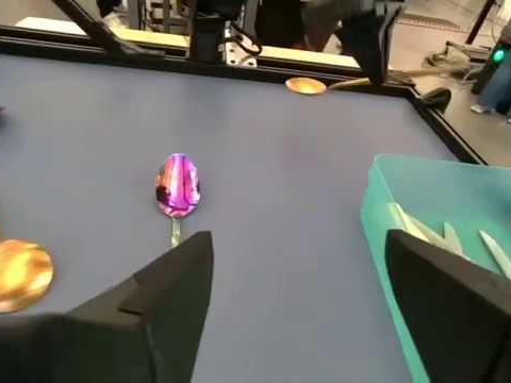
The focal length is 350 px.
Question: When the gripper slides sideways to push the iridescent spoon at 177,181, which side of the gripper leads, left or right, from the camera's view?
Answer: left

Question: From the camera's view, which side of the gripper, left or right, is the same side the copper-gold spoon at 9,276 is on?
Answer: left

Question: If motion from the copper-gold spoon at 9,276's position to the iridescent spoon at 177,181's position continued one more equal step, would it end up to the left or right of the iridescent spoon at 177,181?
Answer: right

